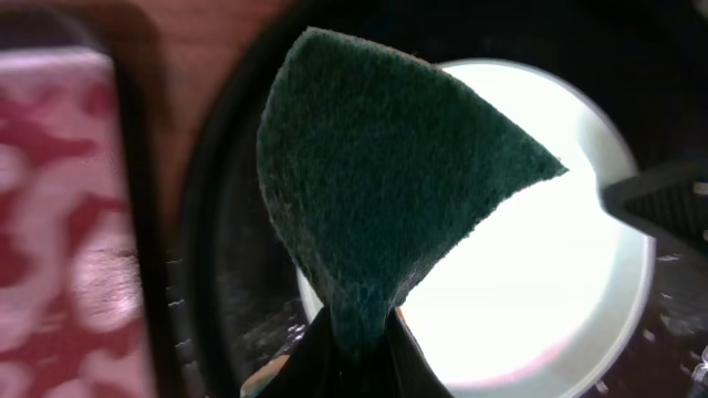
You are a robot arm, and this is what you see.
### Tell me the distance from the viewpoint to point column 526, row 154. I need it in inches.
3.3 inches.

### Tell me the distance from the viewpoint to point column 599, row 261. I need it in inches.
8.6 inches.

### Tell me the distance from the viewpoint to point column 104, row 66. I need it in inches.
7.0 inches.

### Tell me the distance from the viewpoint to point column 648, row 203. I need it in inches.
7.1 inches.

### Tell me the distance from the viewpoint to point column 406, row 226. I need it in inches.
3.2 inches.

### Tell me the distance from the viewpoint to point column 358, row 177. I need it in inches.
3.2 inches.

